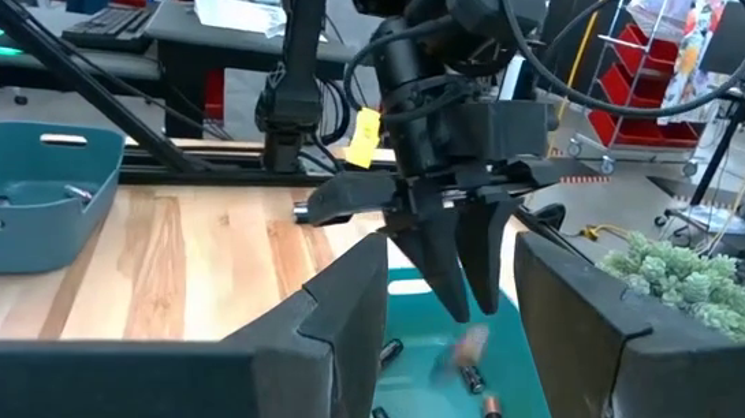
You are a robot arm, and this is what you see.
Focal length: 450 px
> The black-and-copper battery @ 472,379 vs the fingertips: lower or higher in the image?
The black-and-copper battery @ 472,379 is lower in the image.
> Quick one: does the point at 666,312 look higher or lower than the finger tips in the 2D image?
In the 2D image, the point at 666,312 appears lower than the finger tips.
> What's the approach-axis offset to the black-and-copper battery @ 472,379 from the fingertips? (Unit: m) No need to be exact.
0.20 m.
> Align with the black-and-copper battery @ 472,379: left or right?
Going by the photo, right.
